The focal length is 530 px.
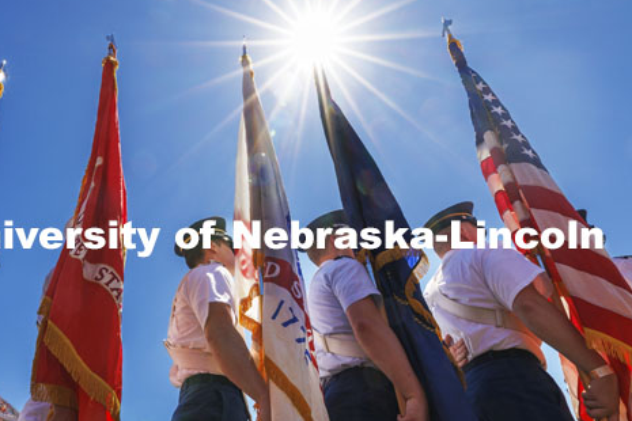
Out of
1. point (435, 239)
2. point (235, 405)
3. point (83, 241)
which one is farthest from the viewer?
point (435, 239)

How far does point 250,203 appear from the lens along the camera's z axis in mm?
3289

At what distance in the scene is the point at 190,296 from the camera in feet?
8.02

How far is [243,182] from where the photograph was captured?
3.75 meters

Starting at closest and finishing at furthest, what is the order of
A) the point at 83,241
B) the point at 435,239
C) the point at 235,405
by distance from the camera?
1. the point at 235,405
2. the point at 83,241
3. the point at 435,239

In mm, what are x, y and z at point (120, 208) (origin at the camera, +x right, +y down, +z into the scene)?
(-1177, -10, 3051)

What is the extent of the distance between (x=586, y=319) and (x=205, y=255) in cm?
198

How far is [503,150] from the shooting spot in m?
3.93

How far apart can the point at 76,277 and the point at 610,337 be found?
266 centimetres

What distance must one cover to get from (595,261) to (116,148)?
287cm

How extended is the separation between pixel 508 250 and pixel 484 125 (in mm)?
1672

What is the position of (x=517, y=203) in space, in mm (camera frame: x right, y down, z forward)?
(1266, -37, 3697)

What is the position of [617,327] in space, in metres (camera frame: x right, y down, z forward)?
(1.45, 0.59, 2.86)

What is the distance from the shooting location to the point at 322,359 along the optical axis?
277cm

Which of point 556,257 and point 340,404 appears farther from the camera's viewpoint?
point 556,257

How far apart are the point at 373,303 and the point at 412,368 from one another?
349 mm

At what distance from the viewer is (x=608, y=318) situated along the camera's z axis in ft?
9.52

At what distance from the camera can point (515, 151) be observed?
380cm

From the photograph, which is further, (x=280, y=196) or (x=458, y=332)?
(x=280, y=196)

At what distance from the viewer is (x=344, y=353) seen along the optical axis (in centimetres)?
266

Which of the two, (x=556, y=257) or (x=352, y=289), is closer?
(x=352, y=289)

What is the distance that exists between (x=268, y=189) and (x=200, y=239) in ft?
2.14

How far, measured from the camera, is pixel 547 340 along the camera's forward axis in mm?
2548
